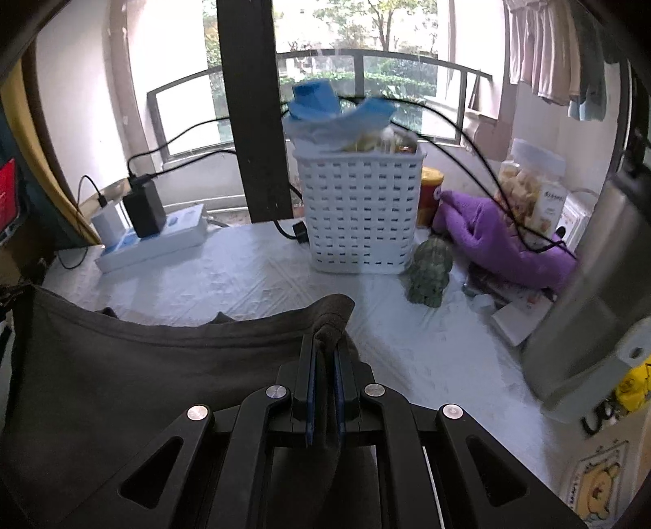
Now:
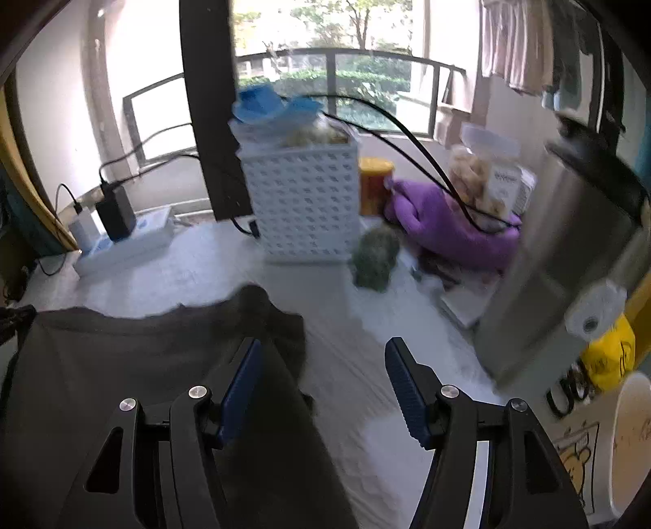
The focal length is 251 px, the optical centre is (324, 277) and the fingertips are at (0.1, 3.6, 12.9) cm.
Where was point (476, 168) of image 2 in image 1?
[525, 184]
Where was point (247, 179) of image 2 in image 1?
[302, 181]
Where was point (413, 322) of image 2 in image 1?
[465, 340]
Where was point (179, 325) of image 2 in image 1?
[230, 339]
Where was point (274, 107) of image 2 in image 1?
[336, 107]
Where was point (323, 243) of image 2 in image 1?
[377, 254]
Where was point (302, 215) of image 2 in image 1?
[358, 223]
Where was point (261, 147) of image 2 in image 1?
[322, 149]
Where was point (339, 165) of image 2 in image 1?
[403, 174]
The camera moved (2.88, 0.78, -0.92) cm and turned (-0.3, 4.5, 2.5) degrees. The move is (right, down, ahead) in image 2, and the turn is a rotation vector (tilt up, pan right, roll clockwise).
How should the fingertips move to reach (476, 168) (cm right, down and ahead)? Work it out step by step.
In image 1: (525, 184)
Lens distortion: too large to triangulate
Estimated depth ≈ 19.3 cm
Right of the camera ≈ 14.8 cm
Down from the camera ≈ -10.6 cm
From the fingertips = (right, down, depth) − fingertips = (14.8, -10.6, 19.3) − (0.1, 3.6, 12.9) = (14.7, -14.2, 6.4) cm
Between the fingers? no
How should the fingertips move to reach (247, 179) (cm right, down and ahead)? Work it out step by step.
In image 1: (302, 181)
Lens distortion: too large to triangulate
Estimated depth ≈ 18.6 cm
Right of the camera ≈ -6.2 cm
Down from the camera ≈ -7.9 cm
From the fingertips = (right, down, depth) − fingertips = (-6.2, -7.9, 18.6) − (0.1, 3.6, 12.9) = (-6.3, -11.5, 5.7) cm
Between the fingers? no
